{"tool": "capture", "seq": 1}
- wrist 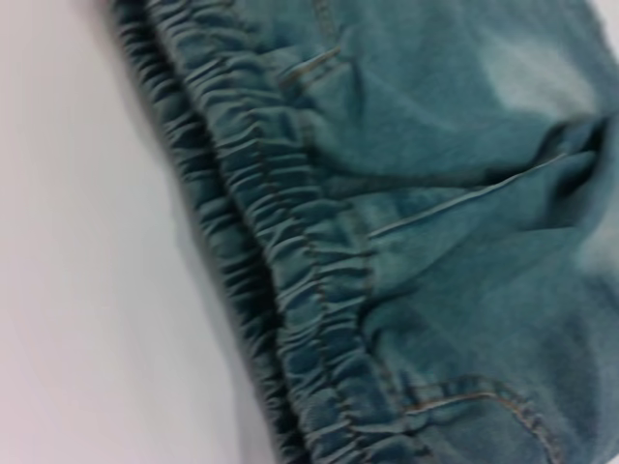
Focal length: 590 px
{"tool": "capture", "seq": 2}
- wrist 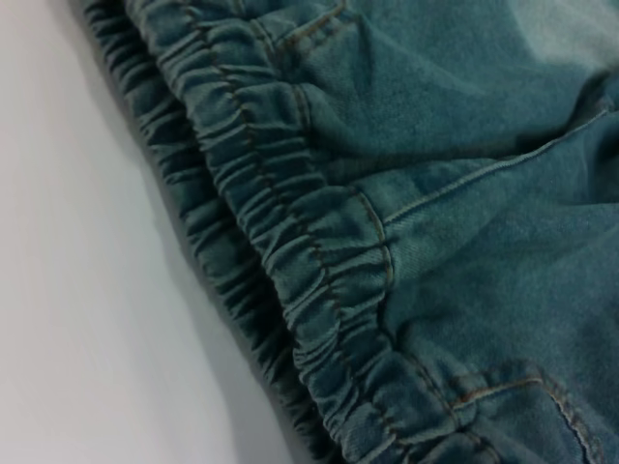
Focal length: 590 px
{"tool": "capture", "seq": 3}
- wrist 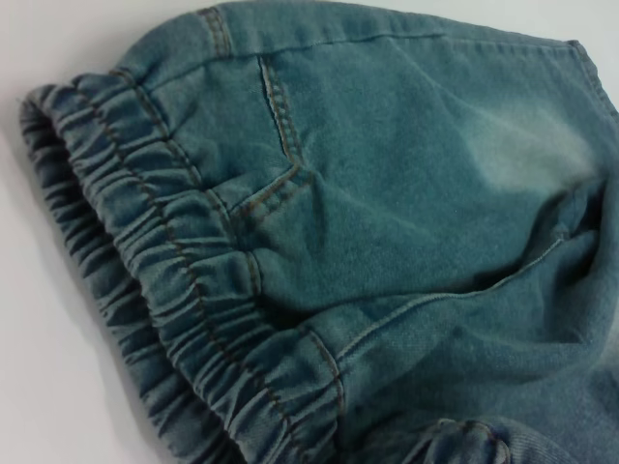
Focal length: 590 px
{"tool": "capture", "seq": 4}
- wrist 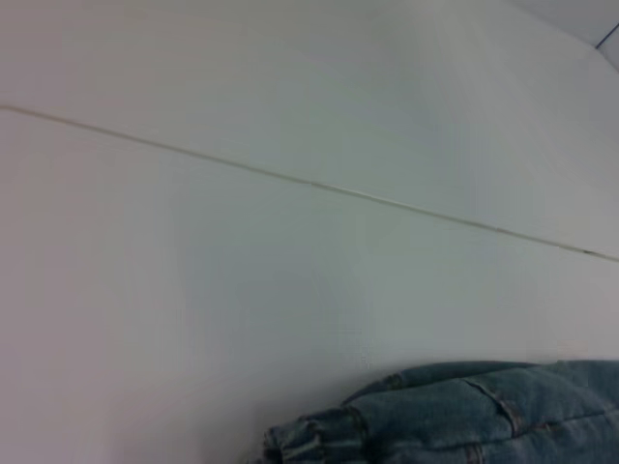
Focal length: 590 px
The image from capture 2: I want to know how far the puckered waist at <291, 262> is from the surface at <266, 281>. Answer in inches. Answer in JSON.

{"value_in": 0.5}

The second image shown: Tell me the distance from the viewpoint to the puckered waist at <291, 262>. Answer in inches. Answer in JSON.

{"value_in": 7.5}

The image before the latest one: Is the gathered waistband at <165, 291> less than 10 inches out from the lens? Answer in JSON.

{"value": true}

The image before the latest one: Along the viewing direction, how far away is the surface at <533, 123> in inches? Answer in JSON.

{"value_in": 16.8}

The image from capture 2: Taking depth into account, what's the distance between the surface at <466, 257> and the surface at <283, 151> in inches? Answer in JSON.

{"value_in": 3.6}

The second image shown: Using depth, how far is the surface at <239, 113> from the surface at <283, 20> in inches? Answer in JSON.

{"value_in": 1.9}

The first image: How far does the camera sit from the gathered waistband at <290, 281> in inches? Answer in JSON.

{"value_in": 8.6}

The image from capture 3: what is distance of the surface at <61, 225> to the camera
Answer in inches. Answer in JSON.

{"value_in": 8.0}

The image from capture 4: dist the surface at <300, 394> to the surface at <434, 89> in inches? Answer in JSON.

{"value_in": 15.4}

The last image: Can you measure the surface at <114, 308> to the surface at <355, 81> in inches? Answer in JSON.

{"value_in": 12.6}

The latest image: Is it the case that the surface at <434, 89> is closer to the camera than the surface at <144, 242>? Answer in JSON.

{"value": false}

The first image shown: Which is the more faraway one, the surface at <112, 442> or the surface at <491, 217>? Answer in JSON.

{"value": "surface at <491, 217>"}

